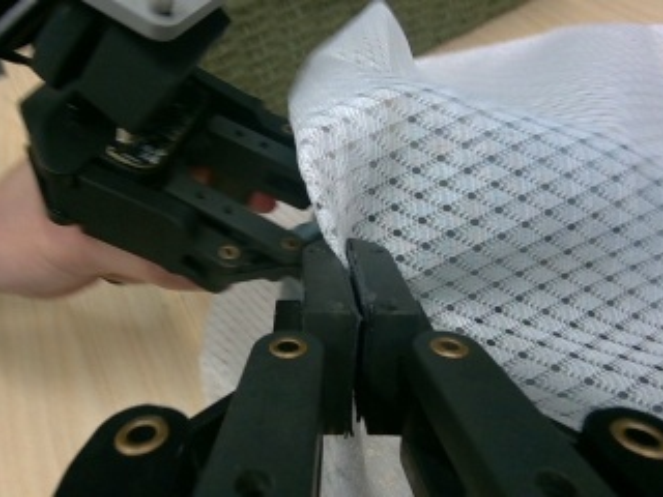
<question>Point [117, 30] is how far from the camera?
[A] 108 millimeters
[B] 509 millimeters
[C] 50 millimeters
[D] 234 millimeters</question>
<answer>[A] 108 millimeters</answer>
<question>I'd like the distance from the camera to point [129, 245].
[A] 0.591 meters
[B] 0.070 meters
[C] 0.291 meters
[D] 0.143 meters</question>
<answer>[D] 0.143 meters</answer>
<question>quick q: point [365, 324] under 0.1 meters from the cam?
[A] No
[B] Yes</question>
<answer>[B] Yes</answer>
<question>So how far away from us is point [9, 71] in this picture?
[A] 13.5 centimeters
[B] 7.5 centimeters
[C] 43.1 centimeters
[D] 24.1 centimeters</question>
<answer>[C] 43.1 centimeters</answer>
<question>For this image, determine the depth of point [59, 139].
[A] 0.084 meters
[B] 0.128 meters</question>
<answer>[B] 0.128 meters</answer>
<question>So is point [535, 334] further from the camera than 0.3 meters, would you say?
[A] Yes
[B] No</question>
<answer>[B] No</answer>
